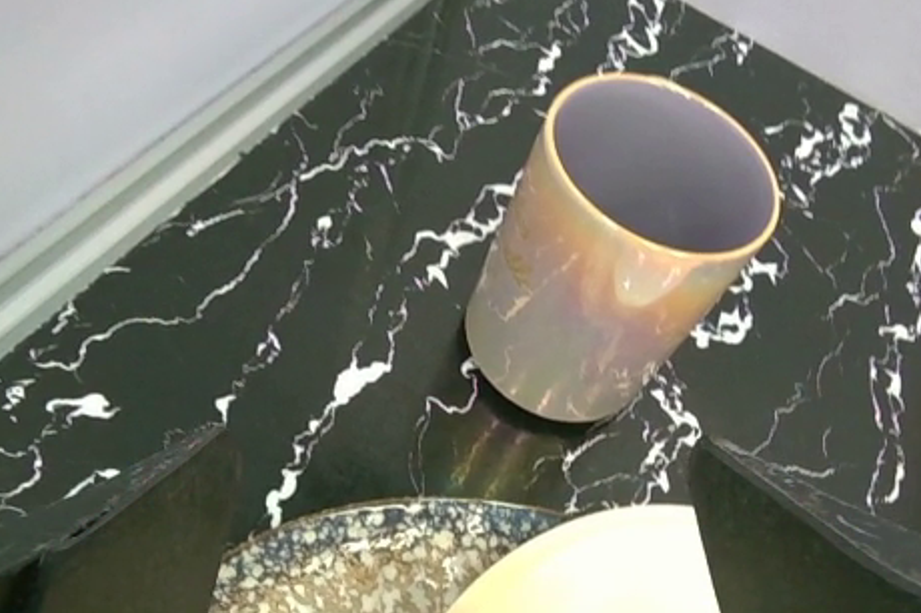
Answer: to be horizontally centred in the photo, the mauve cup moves left.
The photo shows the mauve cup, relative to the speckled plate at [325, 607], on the right.
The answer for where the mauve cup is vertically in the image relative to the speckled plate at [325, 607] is up.
